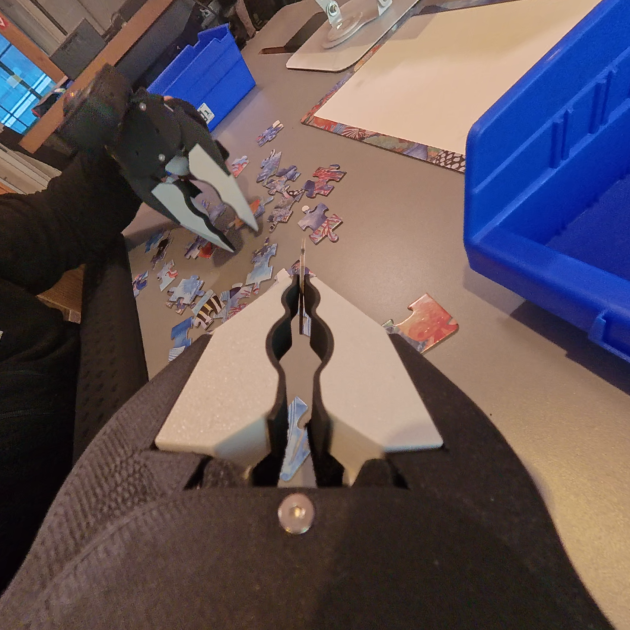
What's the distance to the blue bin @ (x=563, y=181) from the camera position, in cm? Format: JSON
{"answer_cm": 15.8}

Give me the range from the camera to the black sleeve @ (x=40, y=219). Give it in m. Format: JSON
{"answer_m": 0.421}

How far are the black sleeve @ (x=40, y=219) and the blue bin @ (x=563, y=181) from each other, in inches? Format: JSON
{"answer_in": 23.6}

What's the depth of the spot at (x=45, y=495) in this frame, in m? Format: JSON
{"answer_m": 0.298}

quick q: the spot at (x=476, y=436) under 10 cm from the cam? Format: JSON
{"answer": true}

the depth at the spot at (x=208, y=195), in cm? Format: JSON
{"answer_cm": 47.4}

